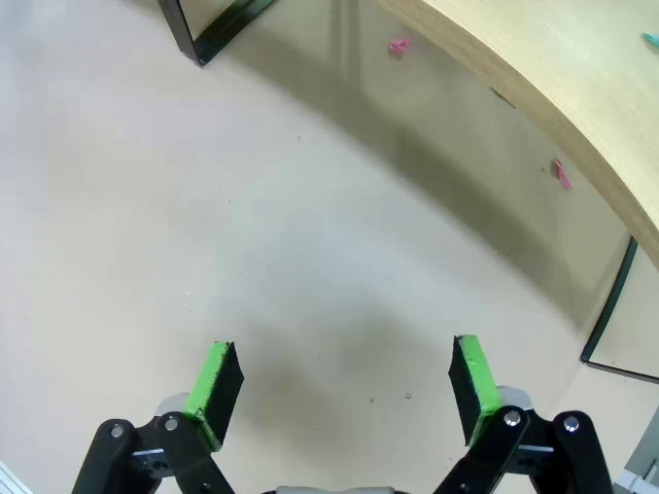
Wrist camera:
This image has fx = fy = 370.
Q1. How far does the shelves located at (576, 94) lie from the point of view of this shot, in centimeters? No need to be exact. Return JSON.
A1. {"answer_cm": 10}

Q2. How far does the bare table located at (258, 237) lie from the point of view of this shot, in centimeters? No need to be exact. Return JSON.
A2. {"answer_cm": 24}

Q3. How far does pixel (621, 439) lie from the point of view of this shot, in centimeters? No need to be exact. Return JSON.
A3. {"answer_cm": 26}

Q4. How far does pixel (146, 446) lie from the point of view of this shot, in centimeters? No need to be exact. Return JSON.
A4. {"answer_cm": 8}

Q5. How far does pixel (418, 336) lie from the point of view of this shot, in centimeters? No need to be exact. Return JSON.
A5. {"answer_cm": 25}

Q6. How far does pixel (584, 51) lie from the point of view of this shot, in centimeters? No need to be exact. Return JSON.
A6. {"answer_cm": 10}

